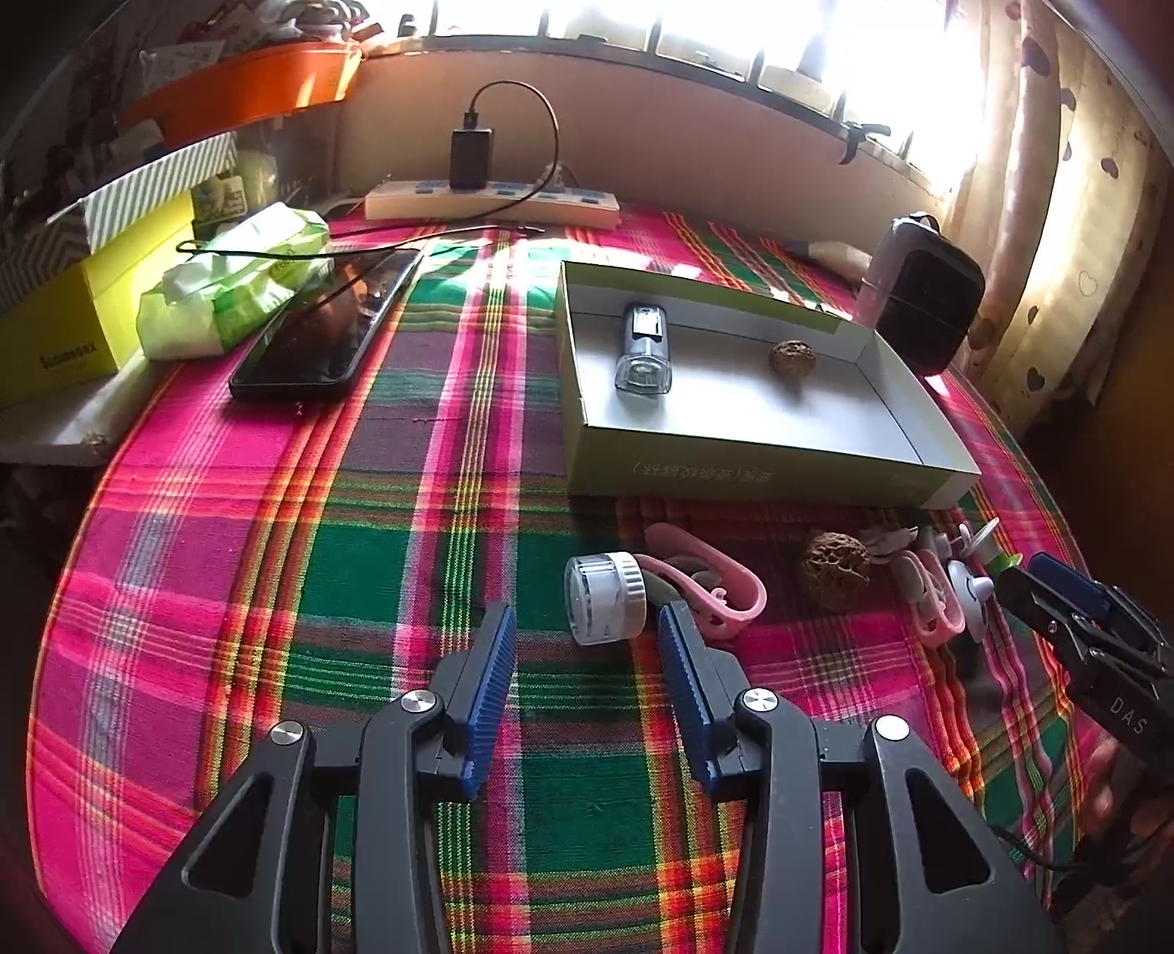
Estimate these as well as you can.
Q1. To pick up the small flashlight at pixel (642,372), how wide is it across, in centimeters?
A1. That'd be about 2.2 centimeters.

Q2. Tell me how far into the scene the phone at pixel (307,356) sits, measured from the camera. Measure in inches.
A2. 7.4 inches, roughly.

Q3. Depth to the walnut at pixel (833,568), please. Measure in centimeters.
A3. Maybe 14.6 centimeters.

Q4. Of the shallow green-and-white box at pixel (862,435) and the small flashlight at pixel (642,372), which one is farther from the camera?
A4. That's the shallow green-and-white box.

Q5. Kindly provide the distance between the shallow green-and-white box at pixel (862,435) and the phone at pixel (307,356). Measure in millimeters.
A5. It's about 318 millimeters.

